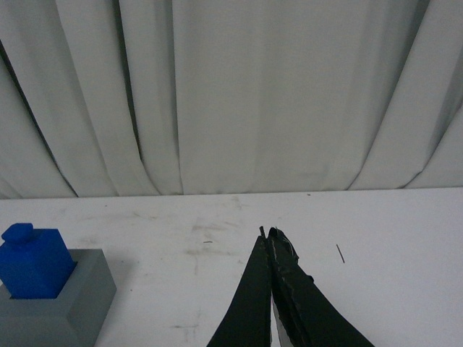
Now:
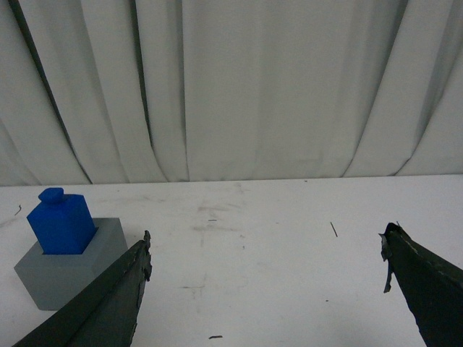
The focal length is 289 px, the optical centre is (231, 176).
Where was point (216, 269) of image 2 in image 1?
[211, 303]
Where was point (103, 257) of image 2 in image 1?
[82, 299]
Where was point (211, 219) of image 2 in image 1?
[206, 240]
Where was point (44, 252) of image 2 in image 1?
[12, 296]
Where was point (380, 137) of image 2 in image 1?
[390, 150]
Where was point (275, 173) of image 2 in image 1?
[276, 187]
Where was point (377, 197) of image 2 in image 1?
[386, 214]
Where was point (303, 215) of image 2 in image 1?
[306, 235]
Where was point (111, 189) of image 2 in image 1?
[98, 203]
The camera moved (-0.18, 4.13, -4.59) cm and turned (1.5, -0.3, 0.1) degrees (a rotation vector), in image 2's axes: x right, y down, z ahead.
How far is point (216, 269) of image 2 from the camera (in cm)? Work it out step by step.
Match in image 1: (211, 303)
Lens distortion: small
Corrected for the turn = (211, 303) rotated by (-1.5, 0.3, -0.1) degrees = (213, 312)
Shift in y = 312 − 269 = 43 px
Pixels from centre = 312 − 176 = 136 px
Depth = (focal length × move down − pixels from centre × move ahead) ÷ shift = (289 × 4.13 − 136 × (-4.59)) ÷ 43 = (1193.57 − (-624.24)) ÷ 43 = 1817.81 ÷ 43 = 42.3 cm
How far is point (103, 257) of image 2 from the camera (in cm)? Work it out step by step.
Match in image 1: (82, 299)
Lens distortion: small
Corrected for the turn = (82, 299) rotated by (-1.5, 0.3, -0.1) degrees = (82, 308)
Shift in y = 308 − 257 = 51 px
Pixels from centre = 308 − 176 = 132 px
Depth = (focal length × move down − pixels from centre × move ahead) ÷ shift = (289 × 4.13 − 132 × (-4.59)) ÷ 51 = (1193.57 − (-605.88)) ÷ 51 = 1799.45 ÷ 51 = 35.3 cm
